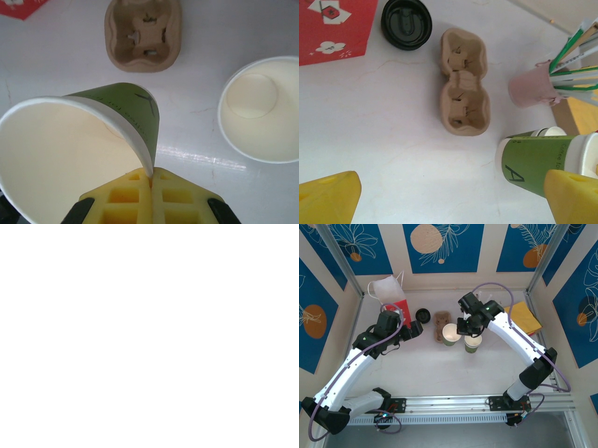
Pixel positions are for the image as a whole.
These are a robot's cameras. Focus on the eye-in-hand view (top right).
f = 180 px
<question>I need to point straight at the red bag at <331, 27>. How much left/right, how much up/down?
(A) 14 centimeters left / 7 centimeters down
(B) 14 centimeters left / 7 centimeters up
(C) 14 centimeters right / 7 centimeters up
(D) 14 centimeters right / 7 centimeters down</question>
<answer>B</answer>
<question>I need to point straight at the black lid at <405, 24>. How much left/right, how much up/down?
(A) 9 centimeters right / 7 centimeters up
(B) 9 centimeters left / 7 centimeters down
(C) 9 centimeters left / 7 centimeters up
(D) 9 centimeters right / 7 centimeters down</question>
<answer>C</answer>
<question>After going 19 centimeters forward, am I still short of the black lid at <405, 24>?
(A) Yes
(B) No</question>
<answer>A</answer>
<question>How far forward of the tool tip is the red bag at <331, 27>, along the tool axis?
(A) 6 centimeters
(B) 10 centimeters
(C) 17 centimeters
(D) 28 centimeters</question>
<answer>C</answer>
